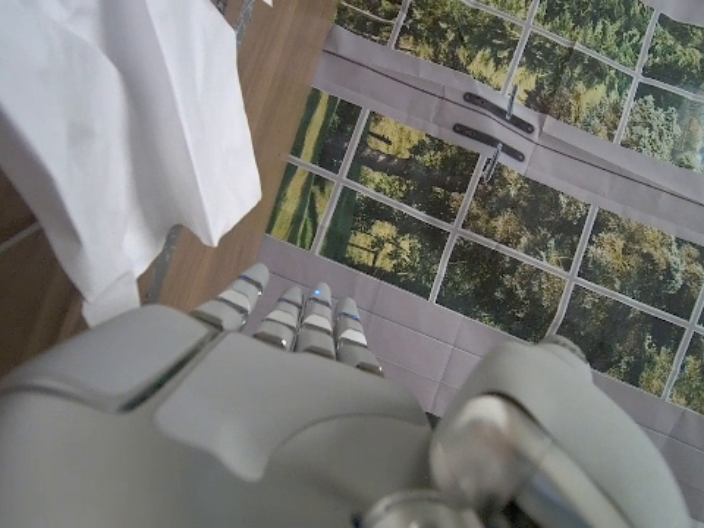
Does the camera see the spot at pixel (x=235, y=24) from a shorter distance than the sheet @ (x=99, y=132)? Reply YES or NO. NO.
